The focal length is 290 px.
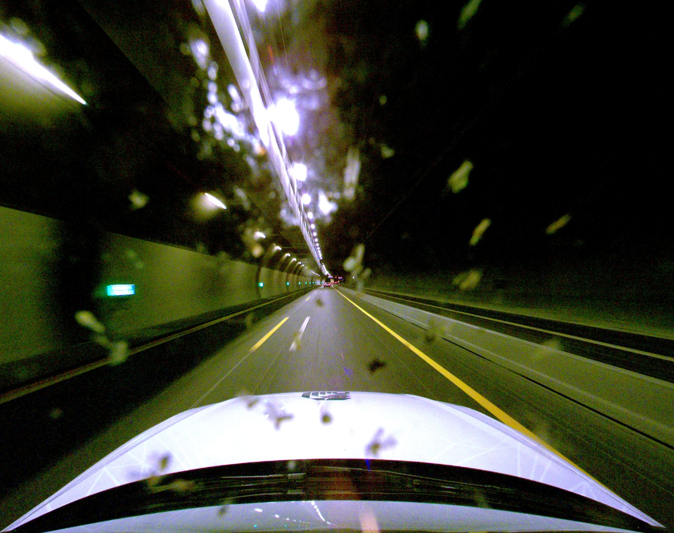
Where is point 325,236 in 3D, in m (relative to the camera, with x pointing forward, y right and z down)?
(41.34, -1.82, -4.09)

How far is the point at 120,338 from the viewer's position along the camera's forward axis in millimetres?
7778

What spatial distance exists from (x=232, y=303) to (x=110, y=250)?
36.6 feet

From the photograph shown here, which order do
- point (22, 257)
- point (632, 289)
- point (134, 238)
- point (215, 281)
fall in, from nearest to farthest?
point (22, 257)
point (134, 238)
point (632, 289)
point (215, 281)

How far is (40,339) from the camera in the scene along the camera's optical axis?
6.02m

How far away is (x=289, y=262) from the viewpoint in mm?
42546

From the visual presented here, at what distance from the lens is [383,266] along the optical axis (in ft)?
168

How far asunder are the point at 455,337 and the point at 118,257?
9.82 metres

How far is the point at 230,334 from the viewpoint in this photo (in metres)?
8.77

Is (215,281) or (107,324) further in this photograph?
(215,281)

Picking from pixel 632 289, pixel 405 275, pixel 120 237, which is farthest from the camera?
pixel 405 275

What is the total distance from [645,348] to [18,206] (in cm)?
1331

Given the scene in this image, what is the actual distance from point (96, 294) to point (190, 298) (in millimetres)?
5660

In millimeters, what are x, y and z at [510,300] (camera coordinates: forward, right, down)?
(16893, 9600, 1893)

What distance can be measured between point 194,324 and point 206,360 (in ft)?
18.6

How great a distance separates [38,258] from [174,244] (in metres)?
5.47

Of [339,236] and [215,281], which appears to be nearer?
[215,281]

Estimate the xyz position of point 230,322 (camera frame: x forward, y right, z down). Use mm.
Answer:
(11423, -4286, 2211)

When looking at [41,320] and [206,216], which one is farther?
[206,216]

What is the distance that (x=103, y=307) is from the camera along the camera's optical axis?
8.03 metres

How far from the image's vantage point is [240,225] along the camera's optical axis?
17.0m

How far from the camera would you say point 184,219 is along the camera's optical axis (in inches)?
454

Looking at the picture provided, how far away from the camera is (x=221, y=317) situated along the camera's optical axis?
13.0m
